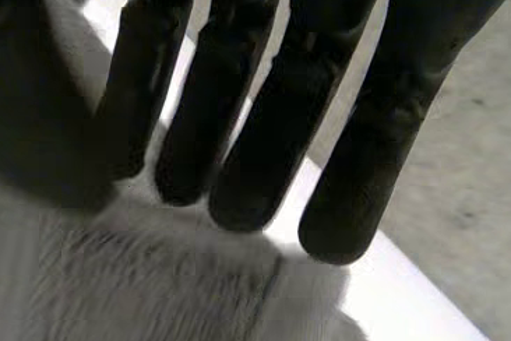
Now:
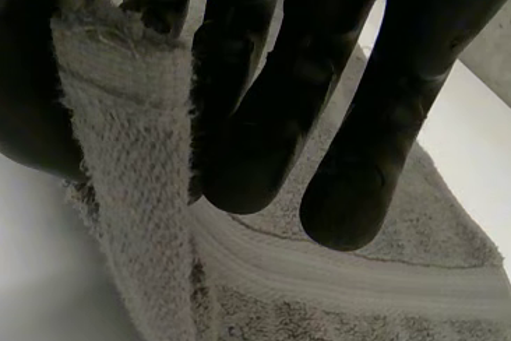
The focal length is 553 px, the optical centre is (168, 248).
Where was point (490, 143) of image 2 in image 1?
[379, 292]
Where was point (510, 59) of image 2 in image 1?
[396, 198]
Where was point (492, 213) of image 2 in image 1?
out of view
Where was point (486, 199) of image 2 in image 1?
out of view
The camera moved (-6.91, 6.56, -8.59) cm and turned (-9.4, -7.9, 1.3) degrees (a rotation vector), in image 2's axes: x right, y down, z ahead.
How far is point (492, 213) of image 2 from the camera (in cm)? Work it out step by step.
Same point in image 1: out of view, so can't triangulate
Estimated depth ~ 49.1 cm
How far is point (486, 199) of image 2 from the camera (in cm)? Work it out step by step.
Same point in image 1: out of view, so can't triangulate
Estimated depth ~ 50.3 cm
